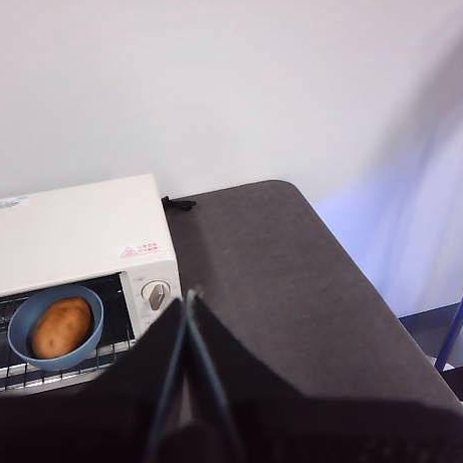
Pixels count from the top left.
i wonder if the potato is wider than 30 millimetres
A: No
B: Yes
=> B: Yes
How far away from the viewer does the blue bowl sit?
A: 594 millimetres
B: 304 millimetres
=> A: 594 millimetres
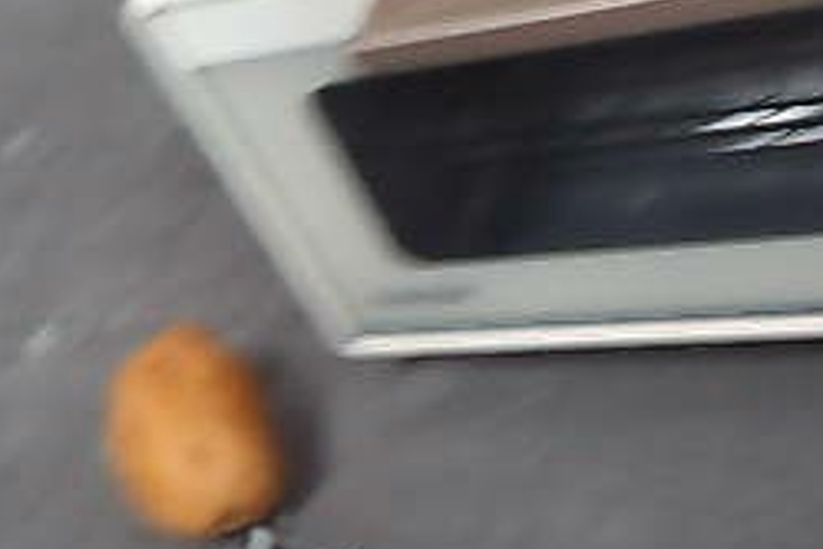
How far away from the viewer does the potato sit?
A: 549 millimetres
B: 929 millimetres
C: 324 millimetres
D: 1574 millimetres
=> A: 549 millimetres
